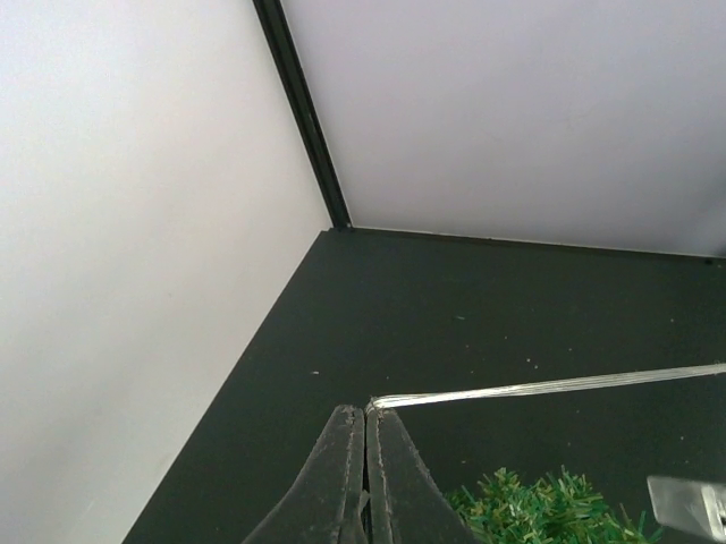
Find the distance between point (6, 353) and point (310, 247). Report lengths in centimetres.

Best guess: 54.0 centimetres.

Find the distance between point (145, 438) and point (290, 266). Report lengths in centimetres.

Best guess: 37.7 centimetres.

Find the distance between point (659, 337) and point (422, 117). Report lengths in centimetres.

Best guess: 47.8 centimetres.

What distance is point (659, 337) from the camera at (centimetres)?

59.0 centimetres from the camera.

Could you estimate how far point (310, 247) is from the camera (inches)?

About 35.0 inches from the camera.

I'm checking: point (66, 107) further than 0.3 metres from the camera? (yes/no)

yes

